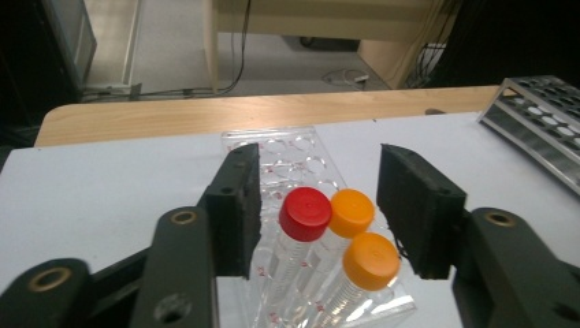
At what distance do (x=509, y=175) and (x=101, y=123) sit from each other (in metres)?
0.501

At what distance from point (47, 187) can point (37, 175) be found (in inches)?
0.73

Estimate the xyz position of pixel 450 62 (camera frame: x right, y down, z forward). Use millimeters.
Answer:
(758, -481, 1388)

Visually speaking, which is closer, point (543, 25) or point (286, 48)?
point (543, 25)

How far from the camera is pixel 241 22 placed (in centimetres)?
133.5

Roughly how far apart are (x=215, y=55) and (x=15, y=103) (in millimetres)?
820

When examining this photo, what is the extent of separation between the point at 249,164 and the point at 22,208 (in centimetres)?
25.0

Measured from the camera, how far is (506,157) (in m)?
0.396

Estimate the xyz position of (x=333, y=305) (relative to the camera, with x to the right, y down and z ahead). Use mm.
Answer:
(22, 70, 147)

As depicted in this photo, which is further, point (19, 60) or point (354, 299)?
point (19, 60)

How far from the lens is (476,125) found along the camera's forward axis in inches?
17.45

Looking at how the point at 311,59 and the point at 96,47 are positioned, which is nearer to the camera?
the point at 96,47

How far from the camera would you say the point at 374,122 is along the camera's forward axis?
404mm

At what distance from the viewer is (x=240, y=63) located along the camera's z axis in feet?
6.037

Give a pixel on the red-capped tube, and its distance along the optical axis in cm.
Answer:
[305,212], 11.8 cm

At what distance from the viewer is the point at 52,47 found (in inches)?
41.03

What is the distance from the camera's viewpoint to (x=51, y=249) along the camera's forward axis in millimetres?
216

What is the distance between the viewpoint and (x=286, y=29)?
144.1cm
